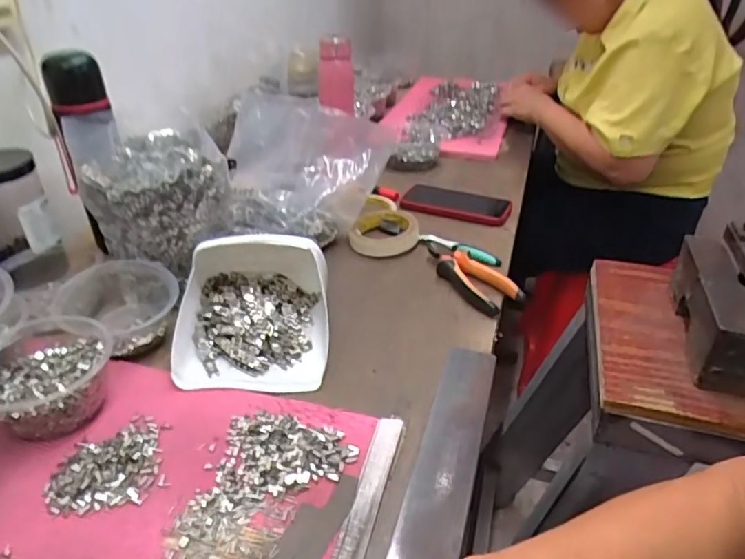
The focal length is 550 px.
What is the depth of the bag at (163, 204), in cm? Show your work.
Edge pixels: (179, 130), (180, 280)
True size across the view ~ 17.2 cm
Apparent size = sqrt((180 - 179)**2 + (280 - 130)**2) = 150 px
Distance from the camera = focal length * true size / apparent size = 550 * 17.2 / 150 = 63.1 cm
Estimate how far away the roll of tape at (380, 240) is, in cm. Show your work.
Edge pixels: (348, 234), (419, 234)
True size across the view ~ 10.1 cm
Apparent size = 419 - 348 = 71 px
Distance from the camera = focal length * true size / apparent size = 550 * 10.1 / 71 = 78.2 cm
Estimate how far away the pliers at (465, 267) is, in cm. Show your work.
Edge pixels: (426, 243), (523, 301)
True size across the view ~ 14.3 cm
Apparent size = sqrt((523 - 426)**2 + (301 - 243)**2) = 113 px
Distance from the camera = focal length * true size / apparent size = 550 * 14.3 / 113 = 69.6 cm
